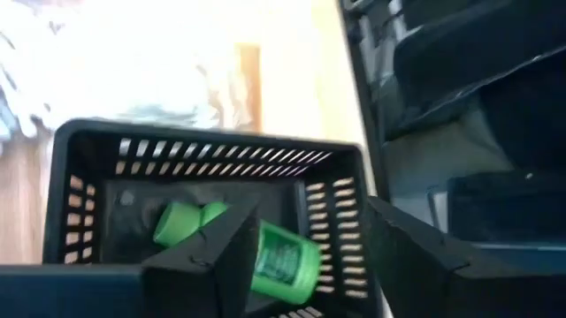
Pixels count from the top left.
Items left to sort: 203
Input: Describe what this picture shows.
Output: A gripper is positioned over a black slotted plastic basket with a green bottle-like container lying in it, with clear shiny plastic nearby and dark objects to the right.
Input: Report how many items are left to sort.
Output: There are 203 items left to sort.
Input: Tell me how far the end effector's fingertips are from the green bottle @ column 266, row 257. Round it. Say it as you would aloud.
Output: seven centimetres
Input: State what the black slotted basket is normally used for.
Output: Holding or storing small items.
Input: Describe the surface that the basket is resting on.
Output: The basket is on a light wooden-looking surface.
